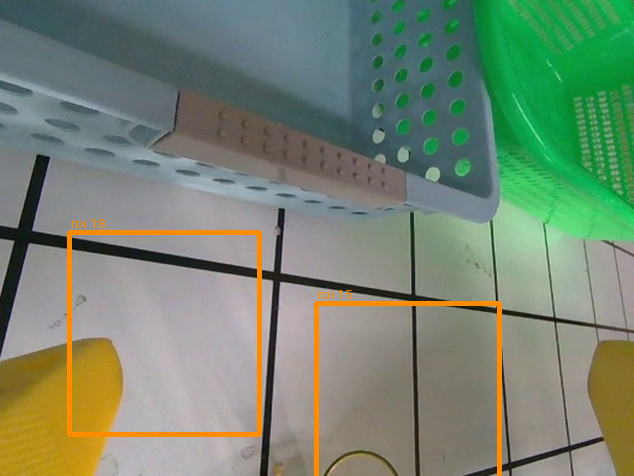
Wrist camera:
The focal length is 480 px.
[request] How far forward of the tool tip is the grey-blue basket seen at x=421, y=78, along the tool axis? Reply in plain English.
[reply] I'd say 6.7 inches.
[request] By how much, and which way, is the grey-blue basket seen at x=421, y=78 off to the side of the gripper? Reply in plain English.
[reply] About 1.4 inches to the right.
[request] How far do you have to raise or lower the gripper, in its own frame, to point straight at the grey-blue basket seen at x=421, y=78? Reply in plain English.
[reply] Jog 0.6 inches up.
